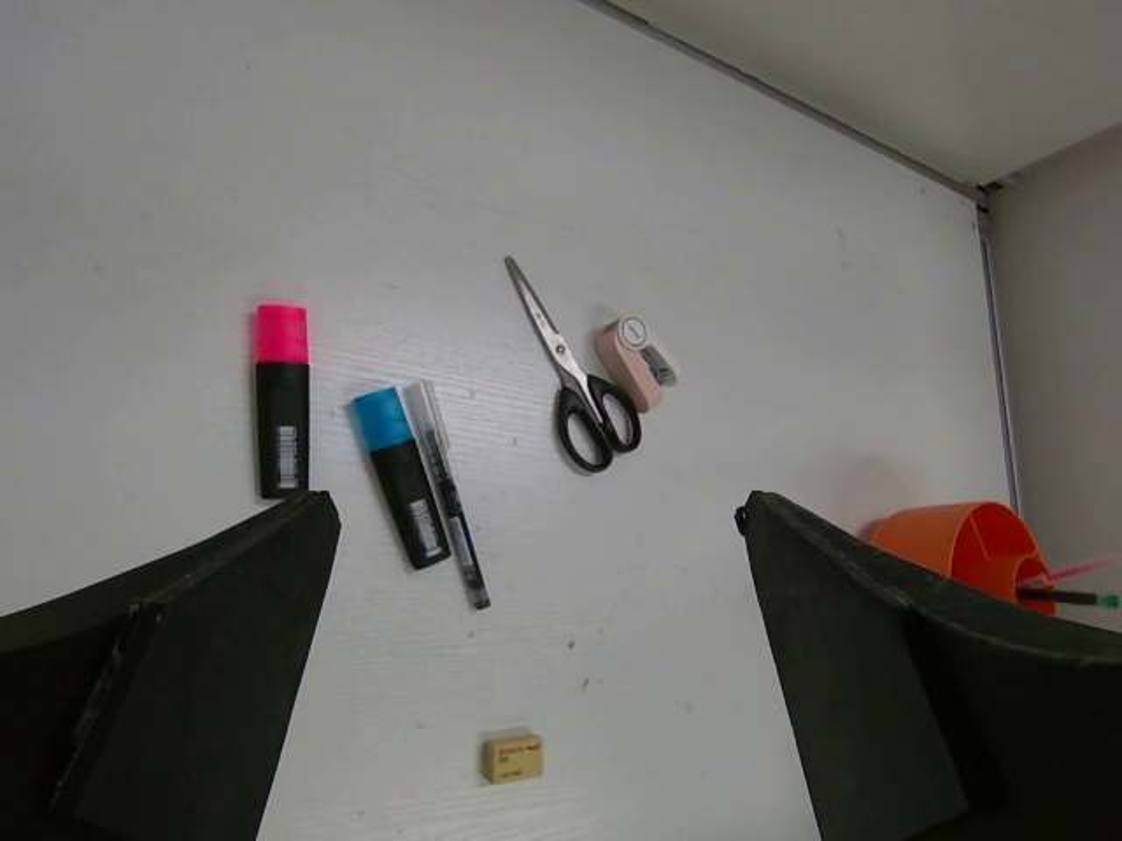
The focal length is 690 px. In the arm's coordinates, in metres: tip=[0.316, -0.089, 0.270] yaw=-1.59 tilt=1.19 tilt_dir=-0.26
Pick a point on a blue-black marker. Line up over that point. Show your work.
Blue-black marker: pixel (388, 433)
Spot straight below the gripper: (309, 558)
Offset right in the image ~ 0.035 m
Offset up in the image ~ 0.070 m
Image right, in the arm's axes = (cos(yaw), sin(yaw)) = (cos(-1.59), sin(-1.59)) = (-0.019, -1.000)
Image up, in the arm's axes = (-sin(yaw), cos(yaw)) = (1.000, -0.019)
Move = offset right * image right + offset up * image up = 0.035 * (-0.019, -1.000) + 0.070 * (1.000, -0.019) = (0.069, -0.036) m
Target = tip + move = (0.316, -0.089) + (0.069, -0.036) = (0.385, -0.125) m
Distance to move = sqrt(0.069**2 + (-0.036)**2) = 0.078 m
Lined up before the move (within 0.02 m)? 0.078 >= 0.02, so no
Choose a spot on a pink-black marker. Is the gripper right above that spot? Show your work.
Pink-black marker: pixel (283, 325)
Spot straight below the gripper: (309, 558)
Offset right in the image ~ -0.026 m
Offset up in the image ~ 0.122 m
Image right, in the arm's axes = (cos(yaw), sin(yaw)) = (cos(-1.59), sin(-1.59)) = (-0.019, -1.000)
Image up, in the arm's axes = (-sin(yaw), cos(yaw)) = (1.000, -0.019)
Move = offset right * image right + offset up * image up = -0.026 * (-0.019, -1.000) + 0.122 * (1.000, -0.019) = (0.122, 0.024) m
Target = tip + move = (0.316, -0.089) + (0.122, 0.024) = (0.438, -0.065) m
Distance to move = sqrt(0.122**2 + 0.024**2) = 0.124 m
Lined up (within 0.02 m)? 0.124 >= 0.02, so no
